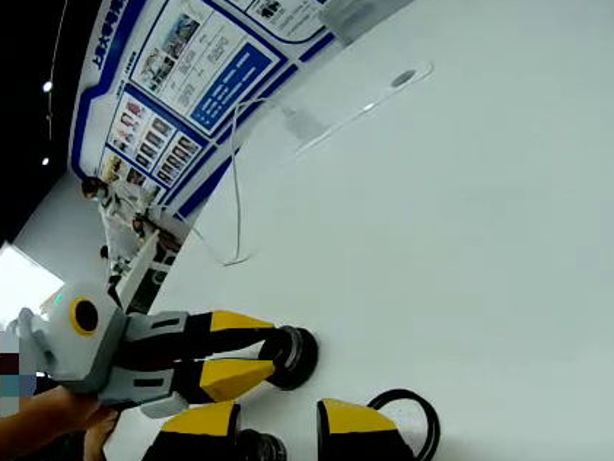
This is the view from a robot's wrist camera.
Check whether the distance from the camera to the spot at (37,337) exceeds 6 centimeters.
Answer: yep
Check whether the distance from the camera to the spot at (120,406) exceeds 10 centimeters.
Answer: yep
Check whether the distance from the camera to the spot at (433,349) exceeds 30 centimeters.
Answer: nope
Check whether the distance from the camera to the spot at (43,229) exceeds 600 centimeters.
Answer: nope
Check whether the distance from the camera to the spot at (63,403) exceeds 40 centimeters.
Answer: nope
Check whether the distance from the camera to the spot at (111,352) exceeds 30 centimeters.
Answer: nope
